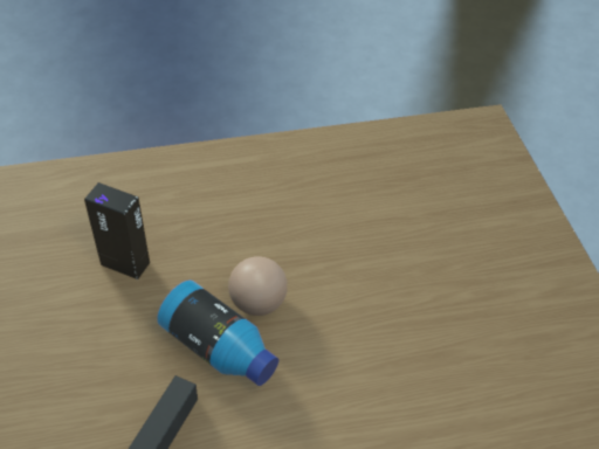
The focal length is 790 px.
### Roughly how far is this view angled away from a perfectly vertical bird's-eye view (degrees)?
41 deg

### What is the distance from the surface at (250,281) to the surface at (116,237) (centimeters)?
13.7 centimetres

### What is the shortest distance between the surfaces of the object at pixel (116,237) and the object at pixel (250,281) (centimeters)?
9.3 centimetres

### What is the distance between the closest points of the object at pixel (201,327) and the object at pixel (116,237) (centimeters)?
6.4 centimetres

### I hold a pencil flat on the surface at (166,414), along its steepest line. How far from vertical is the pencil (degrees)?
89 deg

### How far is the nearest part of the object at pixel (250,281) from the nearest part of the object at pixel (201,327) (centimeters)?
0.9 centimetres

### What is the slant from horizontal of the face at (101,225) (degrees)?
90 deg

